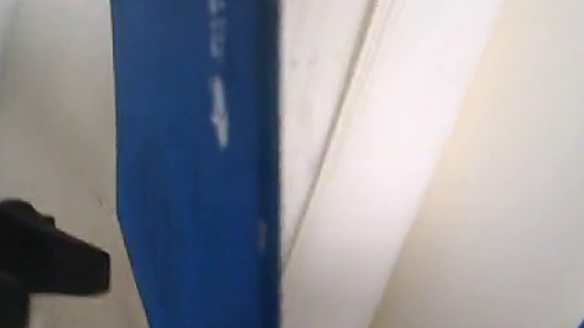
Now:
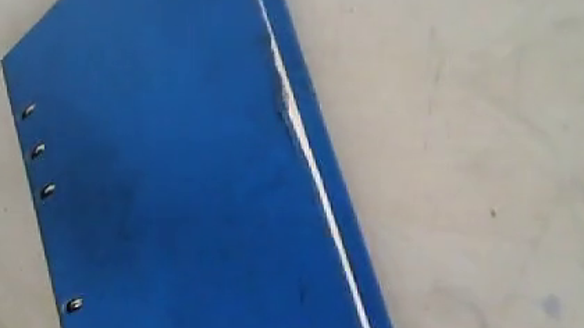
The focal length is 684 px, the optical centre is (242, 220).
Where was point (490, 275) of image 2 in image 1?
out of view
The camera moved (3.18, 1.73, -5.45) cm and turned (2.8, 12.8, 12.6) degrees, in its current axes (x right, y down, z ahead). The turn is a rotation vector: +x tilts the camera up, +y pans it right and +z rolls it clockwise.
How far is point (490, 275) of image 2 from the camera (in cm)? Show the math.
Same point in image 1: out of view, so can't triangulate
Depth ≈ 16.8 cm
